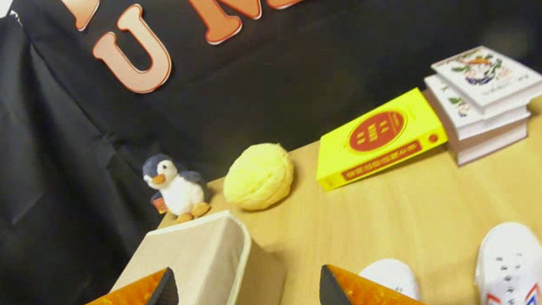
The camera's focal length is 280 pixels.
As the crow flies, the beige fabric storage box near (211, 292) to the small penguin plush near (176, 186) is 498 millimetres.
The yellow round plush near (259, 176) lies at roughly 560 millimetres from the camera.
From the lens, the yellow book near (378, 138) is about 500 millimetres away.
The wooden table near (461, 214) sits 323 millimetres from the camera.
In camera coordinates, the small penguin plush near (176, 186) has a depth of 707 millimetres.
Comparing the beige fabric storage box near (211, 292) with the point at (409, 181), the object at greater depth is the point at (409, 181).
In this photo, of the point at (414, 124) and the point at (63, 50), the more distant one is the point at (63, 50).
